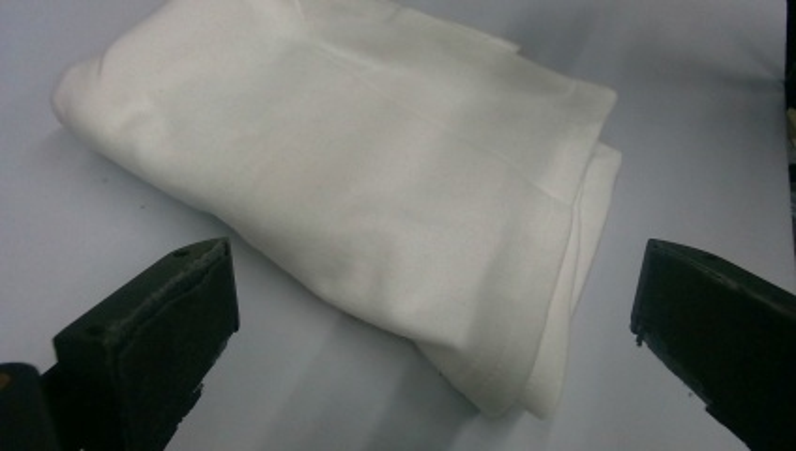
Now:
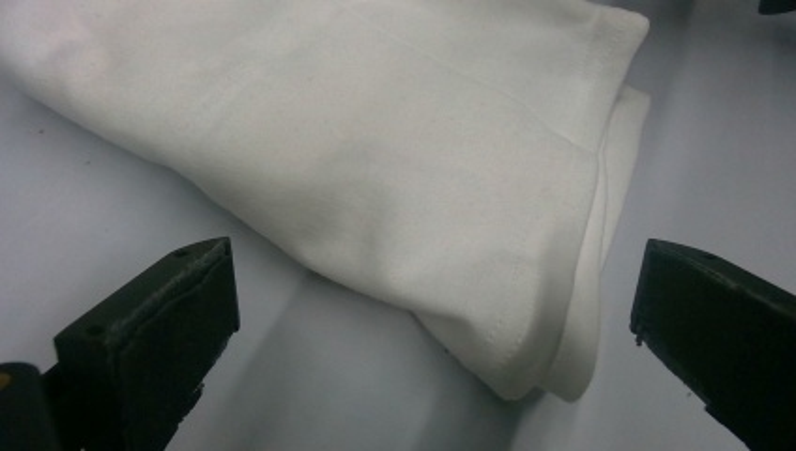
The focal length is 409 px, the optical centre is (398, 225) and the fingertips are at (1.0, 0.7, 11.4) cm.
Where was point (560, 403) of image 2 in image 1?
[535, 420]
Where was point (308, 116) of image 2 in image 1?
[329, 175]
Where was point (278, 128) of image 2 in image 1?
[305, 186]
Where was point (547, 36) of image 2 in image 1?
[532, 104]
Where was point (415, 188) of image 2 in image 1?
[416, 237]
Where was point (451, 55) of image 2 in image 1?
[450, 120]
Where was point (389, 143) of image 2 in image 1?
[395, 198]
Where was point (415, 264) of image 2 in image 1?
[415, 300]
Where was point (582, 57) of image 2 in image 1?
[562, 122]
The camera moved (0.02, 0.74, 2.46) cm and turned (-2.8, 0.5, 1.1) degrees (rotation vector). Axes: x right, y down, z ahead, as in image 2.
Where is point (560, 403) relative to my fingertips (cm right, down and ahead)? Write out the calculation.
Same point in image 1: (535, 420)
Lens distortion: small
Without the rotation = (535, 420) rotated by (2.8, -0.5, -1.1) degrees = (532, 393)
Disparity in x = 532 − 560 = -28 px
Pixels from centre = 532 − 398 = 134 px
Depth = (focal length × move right − pixels from centre × move ahead) / disparity = (409 × 0.02 − 134 × 2.46) / (-28) = (8.18 − 329.64) / (-28) = -321.46 / (-28) = 11.5 cm
Right of the camera = (x − centre x) × depth / focal length = (560 − 398) × 11.5 / 409 = 4.6 cm
Down from the camera = (y − centre y) × depth / focal length = (403 − 225) × 11.5 / 409 = 5.0 cm
From the fingertips = (right, down, depth) − fingertips = (4.6, 5.0, 11.5) − (1.0, 0.7, 11.4) = (3.6, 4.3, 0.1) cm
Is that point where the fingertips would close? no
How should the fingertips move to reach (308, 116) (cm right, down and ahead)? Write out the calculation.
Same point in image 1: (329, 175)
Lens distortion: small
Without the rotation = (329, 175) rotated by (2.8, -0.5, -1.1) degrees = (324, 156)
Disparity in y = 156 − 116 = 40 px
Pixels from centre = 156 − 225 = -69 px
Depth = (focal length × move down − pixels from centre × move ahead) / disparity = (409 × 0.74 − (-69) × 2.46) / 40 = (302.66 − (-169.74)) / 40 = 472.4 / 40 = 11.8 cm
Right of the camera = (x − centre x) × depth / focal length = (308 − 398) × 11.8 / 409 = -2.6 cm
Down from the camera = (y − centre y) × depth / focal length = (116 − 225) × 11.8 / 409 = -3.1 cm
From the fingertips = (right, down, depth) − fingertips = (-2.6, -3.1, 11.8) − (1.0, 0.7, 11.4) = (-3.6, -3.8, 0.4) cm
Is that point where the fingertips would close? no
